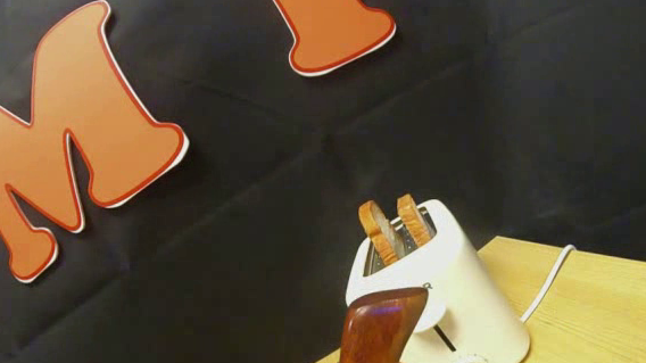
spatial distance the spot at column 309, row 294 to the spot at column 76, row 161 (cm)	38
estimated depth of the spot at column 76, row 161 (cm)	40
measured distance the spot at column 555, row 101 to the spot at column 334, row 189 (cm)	35
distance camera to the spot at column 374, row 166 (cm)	48
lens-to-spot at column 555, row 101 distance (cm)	43
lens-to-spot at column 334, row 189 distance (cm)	47
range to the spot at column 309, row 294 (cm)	48
